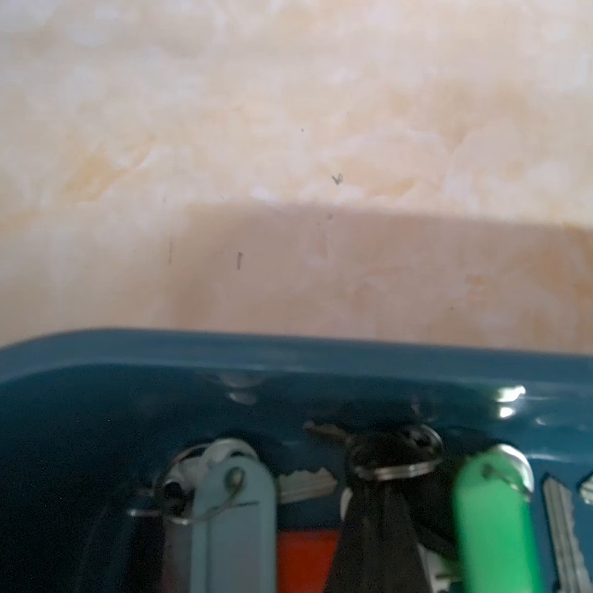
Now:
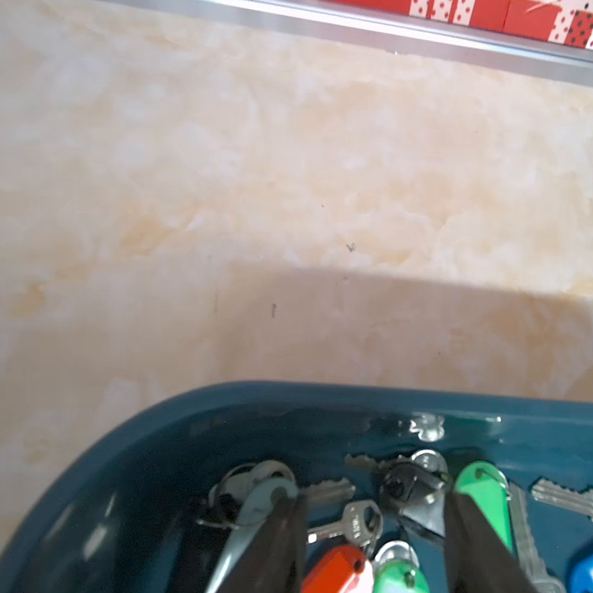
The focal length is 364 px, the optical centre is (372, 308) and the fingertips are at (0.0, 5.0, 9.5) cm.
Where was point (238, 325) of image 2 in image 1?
[196, 279]
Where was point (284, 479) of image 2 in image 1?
[243, 463]
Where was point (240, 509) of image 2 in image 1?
[190, 501]
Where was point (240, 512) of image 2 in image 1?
[190, 506]
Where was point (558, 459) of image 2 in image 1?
out of view
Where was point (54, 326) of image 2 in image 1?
out of view
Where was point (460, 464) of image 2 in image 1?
[471, 451]
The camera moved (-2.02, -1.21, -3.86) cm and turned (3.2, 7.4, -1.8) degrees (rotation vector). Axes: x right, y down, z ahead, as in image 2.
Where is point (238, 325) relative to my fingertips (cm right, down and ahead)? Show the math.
In image 1: (196, 279)
Lens distortion: small
Without the rotation = (196, 279) rotated by (-3.2, -7.4, 1.8) degrees = (135, 291)
Parallax in x = 135 - 238 = -103 px
Pixels from centre = 135 - 372 = -237 px
Depth = (focal length * move right - pixels from centre * move ahead) / parallax = (364 * (-2.02) - (-237) * (-3.86)) / (-103) = (-735.28 - 914.82) / (-103) = -1650.1 / (-103) = 16.0 cm
Right of the camera = (x - centre x) * depth / focal length = (238 - 372) * 16.0 / 364 = -5.9 cm
Down from the camera = (y - centre y) * depth / focal length = (325 - 308) * 16.0 / 364 = 0.7 cm
Offset = (right, down, depth) - fingertips = (-5.9, 0.7, 16.0) - (0.0, 5.0, 9.5) = (-5.9, -4.3, 6.5) cm
Between the fingers? no
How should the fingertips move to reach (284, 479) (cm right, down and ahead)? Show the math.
In image 1: (243, 463)
Lens distortion: small
Without the rotation = (243, 463) rotated by (-3.2, -7.4, 1.8) degrees = (177, 492)
Parallax in x = 177 - 284 = -107 px
Pixels from centre = 177 - 372 = -195 px
Depth = (focal length * move right - pixels from centre * move ahead) / parallax = (364 * (-2.02) - (-195) * (-3.86)) / (-107) = (-735.28 - 752.7) / (-107) = -1487.98 / (-107) = 13.9 cm
Right of the camera ~ -3.4 cm
Down from the camera ~ 6.1 cm
Offset = (right, down, depth) - fingertips = (-3.4, 6.1, 13.9) - (0.0, 5.0, 9.5) = (-3.4, 1.1, 4.4) cm
Between the fingers? no
